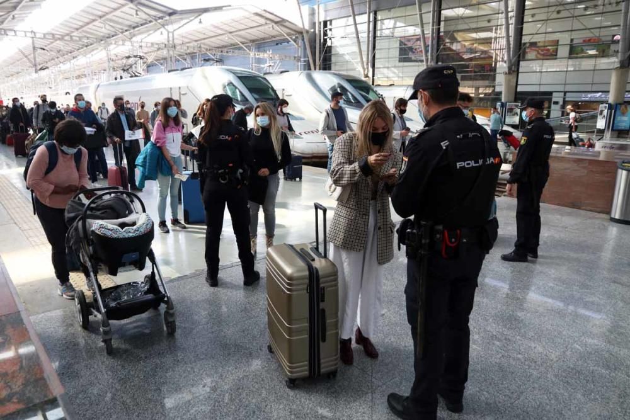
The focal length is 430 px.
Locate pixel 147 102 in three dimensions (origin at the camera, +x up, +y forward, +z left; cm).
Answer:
(385, 1552, 600)

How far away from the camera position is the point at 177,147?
18.1 ft

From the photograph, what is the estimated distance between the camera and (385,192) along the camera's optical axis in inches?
104

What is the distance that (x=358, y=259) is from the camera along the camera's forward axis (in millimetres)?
2643

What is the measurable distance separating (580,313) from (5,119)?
740 inches

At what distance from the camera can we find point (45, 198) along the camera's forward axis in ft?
10.5

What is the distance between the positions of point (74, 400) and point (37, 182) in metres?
1.62

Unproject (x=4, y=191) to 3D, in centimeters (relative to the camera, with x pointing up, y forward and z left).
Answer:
(31, 745, 532)

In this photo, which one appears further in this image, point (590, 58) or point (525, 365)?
point (590, 58)

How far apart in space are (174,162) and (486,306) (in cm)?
410

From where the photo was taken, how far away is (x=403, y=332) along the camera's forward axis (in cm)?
306

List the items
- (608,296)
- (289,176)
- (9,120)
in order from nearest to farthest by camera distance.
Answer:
1. (608,296)
2. (289,176)
3. (9,120)

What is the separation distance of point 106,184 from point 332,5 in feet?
78.9

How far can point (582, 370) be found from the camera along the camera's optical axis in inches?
105

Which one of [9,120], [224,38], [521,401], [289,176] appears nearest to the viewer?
[521,401]

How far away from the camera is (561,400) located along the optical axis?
2379mm

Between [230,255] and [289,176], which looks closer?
[230,255]

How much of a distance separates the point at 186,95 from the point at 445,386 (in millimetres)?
13044

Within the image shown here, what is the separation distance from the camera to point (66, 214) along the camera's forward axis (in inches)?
119

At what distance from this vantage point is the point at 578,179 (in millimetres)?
6672

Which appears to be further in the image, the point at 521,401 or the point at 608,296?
the point at 608,296

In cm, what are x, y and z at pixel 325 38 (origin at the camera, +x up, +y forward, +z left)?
(1158, 2925, -70)

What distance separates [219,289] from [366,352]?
1478 millimetres
